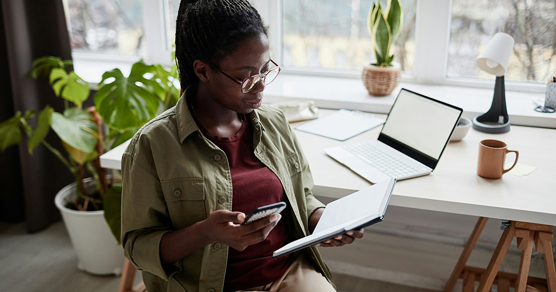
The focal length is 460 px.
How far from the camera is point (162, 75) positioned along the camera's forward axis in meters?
1.87

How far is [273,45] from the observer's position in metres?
2.30

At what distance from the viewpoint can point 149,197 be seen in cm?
101

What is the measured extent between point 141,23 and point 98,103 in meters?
1.00

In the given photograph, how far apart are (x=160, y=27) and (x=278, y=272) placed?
170cm

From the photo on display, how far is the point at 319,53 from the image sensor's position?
2.29 metres

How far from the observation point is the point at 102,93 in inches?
63.9

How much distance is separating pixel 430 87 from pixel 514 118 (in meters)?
0.43

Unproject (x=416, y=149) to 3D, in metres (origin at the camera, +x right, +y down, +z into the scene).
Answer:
(0.42, 0.01, 1.42)

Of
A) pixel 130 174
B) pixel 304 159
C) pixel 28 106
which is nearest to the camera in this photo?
pixel 130 174

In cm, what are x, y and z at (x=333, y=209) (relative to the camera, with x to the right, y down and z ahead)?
(13, 15, 112)

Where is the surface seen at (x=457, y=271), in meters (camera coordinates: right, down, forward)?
(0.67, 0.47, 1.73)

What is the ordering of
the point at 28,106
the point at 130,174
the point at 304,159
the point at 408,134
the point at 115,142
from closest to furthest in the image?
the point at 130,174 → the point at 304,159 → the point at 408,134 → the point at 115,142 → the point at 28,106

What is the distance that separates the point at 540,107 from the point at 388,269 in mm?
894

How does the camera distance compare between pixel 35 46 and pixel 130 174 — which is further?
pixel 35 46

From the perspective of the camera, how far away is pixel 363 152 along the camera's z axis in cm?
147

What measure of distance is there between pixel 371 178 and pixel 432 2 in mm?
1082

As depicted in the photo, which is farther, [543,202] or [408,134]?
[408,134]

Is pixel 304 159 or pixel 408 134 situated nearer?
pixel 304 159

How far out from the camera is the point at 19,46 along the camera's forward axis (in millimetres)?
2027

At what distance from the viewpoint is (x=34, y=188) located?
220cm

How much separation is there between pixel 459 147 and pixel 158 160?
102 centimetres

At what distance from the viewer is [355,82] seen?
2.24m
